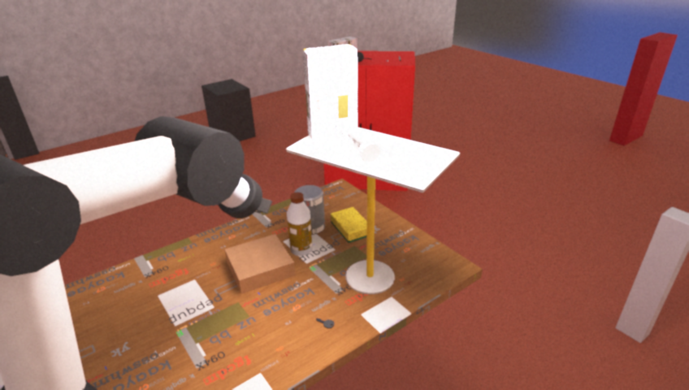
spatial distance the sponge seen at (x=349, y=224) to the box seen at (x=331, y=91) ... 16.0 in
camera range to the point at (x=369, y=145) ... 32.1 in
the bottle seen at (x=299, y=226) vs the box seen at (x=331, y=91) closest ... the box
